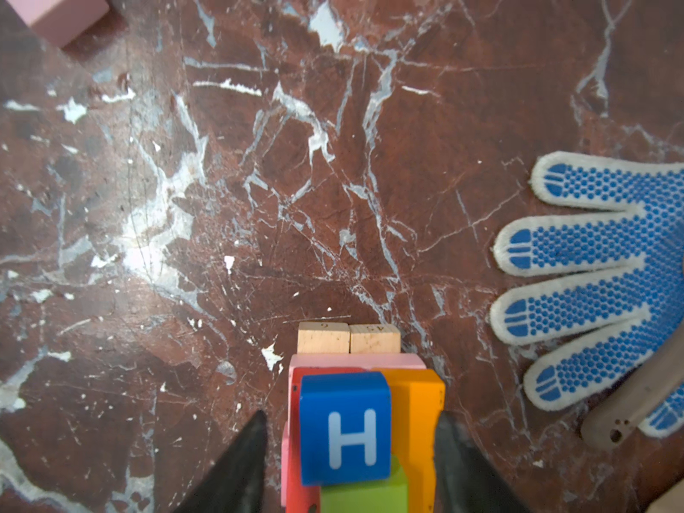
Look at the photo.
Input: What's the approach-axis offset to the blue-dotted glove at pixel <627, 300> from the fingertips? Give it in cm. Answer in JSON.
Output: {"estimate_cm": 7.1}
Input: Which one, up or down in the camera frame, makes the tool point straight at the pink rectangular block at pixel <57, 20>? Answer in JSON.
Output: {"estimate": "up"}
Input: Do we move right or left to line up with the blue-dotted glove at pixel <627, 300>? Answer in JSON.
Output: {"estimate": "right"}
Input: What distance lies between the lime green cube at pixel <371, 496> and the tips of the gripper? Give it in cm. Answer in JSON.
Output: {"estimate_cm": 2.5}
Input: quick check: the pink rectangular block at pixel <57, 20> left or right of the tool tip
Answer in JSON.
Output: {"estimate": "left"}
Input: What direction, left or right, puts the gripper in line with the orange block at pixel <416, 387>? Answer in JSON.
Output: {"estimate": "right"}
